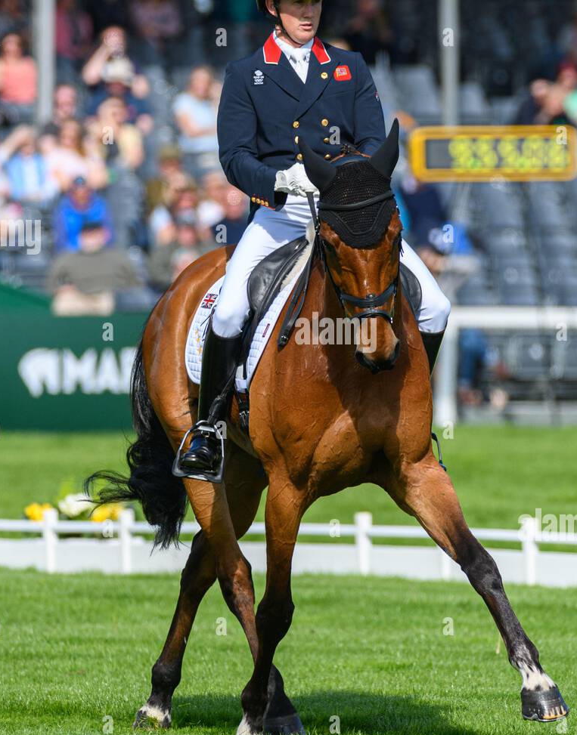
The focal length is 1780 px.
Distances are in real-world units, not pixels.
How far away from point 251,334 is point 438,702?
215 cm

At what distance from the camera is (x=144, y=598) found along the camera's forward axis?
12.6m

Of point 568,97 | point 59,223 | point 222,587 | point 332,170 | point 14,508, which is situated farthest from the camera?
point 568,97

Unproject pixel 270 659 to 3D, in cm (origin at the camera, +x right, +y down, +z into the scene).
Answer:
(-8, 130, 788)

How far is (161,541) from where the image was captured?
936 cm

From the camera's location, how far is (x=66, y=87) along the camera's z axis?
79.0ft

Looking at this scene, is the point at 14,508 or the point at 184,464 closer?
the point at 184,464

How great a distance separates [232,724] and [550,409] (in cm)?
1458

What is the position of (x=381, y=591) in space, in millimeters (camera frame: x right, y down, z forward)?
(677, 1629, 12908)

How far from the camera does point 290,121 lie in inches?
323

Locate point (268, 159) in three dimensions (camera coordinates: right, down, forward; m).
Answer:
(-0.09, -0.96, 8.24)

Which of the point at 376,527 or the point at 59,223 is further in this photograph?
the point at 59,223

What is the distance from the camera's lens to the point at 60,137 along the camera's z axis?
22.8 m

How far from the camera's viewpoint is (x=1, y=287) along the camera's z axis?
69.3ft

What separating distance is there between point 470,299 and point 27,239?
19.6 feet

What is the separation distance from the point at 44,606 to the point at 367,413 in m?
5.33

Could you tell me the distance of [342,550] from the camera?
14.2 m

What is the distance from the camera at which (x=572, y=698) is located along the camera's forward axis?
8.72m

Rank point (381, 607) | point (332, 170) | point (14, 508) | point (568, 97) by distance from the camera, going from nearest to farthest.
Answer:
1. point (332, 170)
2. point (381, 607)
3. point (14, 508)
4. point (568, 97)

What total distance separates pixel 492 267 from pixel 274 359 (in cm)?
1738

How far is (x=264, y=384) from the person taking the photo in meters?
7.78

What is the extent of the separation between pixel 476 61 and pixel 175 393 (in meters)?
21.2

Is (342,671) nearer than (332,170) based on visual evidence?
No
